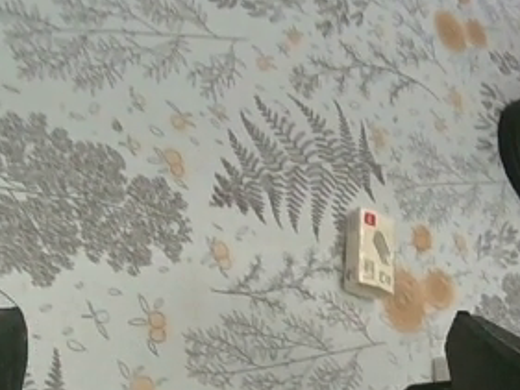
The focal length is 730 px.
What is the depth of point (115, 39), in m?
0.416
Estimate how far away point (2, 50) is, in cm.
37.2
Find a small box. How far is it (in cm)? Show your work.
Location: (367, 278)
Edges: (368, 209), (368, 296)
Apparent span = 296 - 209 = 87 px
Physical span: about 5.7 cm
Depth = focal length * physical span / apparent span = 730 * 5.7 / 87 = 47.8 cm
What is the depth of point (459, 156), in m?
0.588
